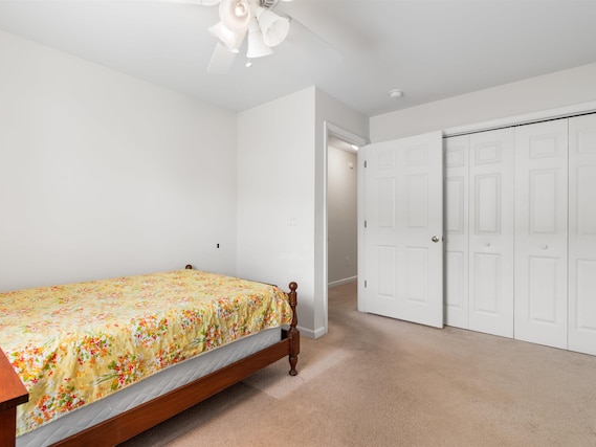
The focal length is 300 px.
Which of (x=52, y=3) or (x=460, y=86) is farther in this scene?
(x=460, y=86)

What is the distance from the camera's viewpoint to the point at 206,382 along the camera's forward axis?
66.6 inches

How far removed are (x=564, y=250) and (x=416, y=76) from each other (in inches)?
80.8

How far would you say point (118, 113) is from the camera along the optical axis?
8.74 ft

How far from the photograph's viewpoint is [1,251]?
2087mm

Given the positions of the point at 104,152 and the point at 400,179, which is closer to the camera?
the point at 104,152

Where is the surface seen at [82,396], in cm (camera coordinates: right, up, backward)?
(-89, -72, -123)

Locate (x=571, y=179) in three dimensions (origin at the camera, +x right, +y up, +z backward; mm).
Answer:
(2408, 387, -2686)

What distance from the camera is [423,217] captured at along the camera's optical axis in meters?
3.33

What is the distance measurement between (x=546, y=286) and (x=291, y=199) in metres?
2.52

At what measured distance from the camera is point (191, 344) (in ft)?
5.32

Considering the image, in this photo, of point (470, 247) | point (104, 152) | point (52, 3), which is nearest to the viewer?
point (52, 3)

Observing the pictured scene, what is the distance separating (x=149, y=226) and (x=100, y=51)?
4.86 ft

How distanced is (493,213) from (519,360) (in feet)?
4.51

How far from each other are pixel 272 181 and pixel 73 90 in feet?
6.17

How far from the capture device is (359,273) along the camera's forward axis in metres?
3.84

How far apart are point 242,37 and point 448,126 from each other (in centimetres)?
263

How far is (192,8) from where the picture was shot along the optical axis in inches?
73.0

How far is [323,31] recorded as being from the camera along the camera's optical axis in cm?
214

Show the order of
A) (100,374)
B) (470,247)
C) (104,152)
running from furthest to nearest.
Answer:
(470,247) > (104,152) > (100,374)

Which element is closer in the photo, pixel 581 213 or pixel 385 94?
pixel 581 213

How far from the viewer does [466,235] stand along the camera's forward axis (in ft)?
10.6

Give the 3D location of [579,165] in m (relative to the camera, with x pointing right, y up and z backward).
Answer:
(2.45, 0.50, -2.65)
